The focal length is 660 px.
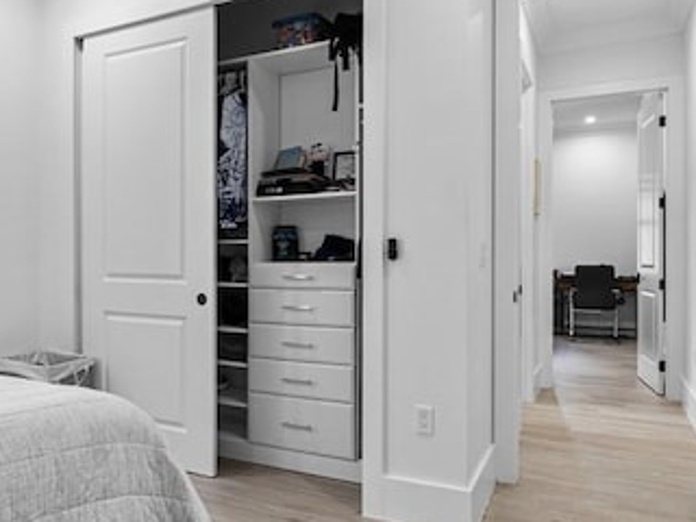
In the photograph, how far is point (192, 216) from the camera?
3005 mm

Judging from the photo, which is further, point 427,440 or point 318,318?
point 318,318

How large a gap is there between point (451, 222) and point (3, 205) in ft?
7.16

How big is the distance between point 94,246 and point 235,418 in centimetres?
120

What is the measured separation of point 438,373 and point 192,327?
45.7 inches

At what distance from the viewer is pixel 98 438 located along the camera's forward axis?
107 centimetres

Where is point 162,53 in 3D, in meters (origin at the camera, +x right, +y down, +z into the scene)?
(-0.90, -0.99, 3.06)

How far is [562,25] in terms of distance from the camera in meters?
5.06

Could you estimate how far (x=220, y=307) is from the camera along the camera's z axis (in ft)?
11.8

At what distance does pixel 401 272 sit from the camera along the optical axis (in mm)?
2625

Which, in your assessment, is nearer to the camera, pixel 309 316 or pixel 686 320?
pixel 309 316

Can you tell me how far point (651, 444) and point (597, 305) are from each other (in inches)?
184

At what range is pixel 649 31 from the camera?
5.04m

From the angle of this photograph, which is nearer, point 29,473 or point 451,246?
point 29,473

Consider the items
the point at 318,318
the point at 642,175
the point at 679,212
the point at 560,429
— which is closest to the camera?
the point at 318,318

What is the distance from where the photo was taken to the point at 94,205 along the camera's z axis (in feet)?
10.6

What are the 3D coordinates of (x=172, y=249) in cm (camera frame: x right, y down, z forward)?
(-84, -6, 306)

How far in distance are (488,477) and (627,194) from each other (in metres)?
6.95

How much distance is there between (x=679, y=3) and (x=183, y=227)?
11.7ft

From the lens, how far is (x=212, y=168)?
2.96 meters

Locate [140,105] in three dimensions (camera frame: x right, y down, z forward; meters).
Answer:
(-1.02, -0.76, 3.12)

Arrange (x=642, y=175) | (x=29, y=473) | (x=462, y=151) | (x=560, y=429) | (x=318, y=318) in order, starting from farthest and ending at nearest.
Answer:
(x=642, y=175) > (x=560, y=429) > (x=318, y=318) > (x=462, y=151) > (x=29, y=473)

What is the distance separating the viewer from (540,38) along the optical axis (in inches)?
204
